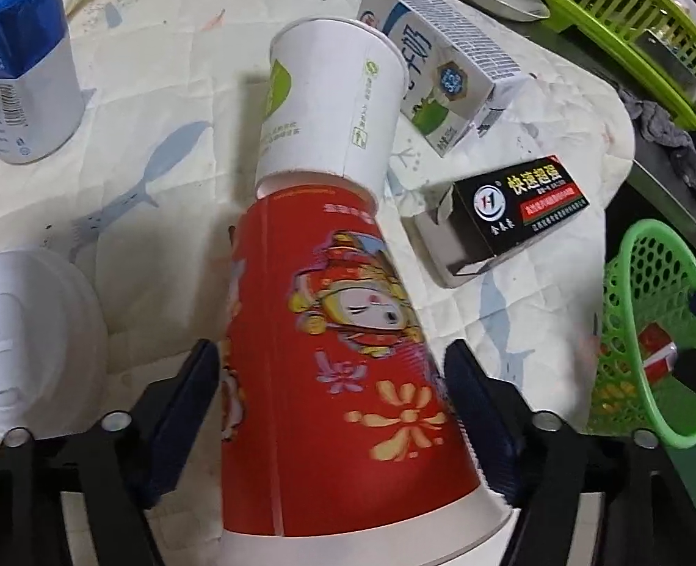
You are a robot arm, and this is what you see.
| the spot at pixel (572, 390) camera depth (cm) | 18.3 |
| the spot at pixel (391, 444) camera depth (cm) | 7.8 |
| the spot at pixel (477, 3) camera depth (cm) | 34.3 |
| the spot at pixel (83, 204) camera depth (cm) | 15.0 |
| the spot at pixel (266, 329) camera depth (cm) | 9.7 |
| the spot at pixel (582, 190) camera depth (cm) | 24.5 |
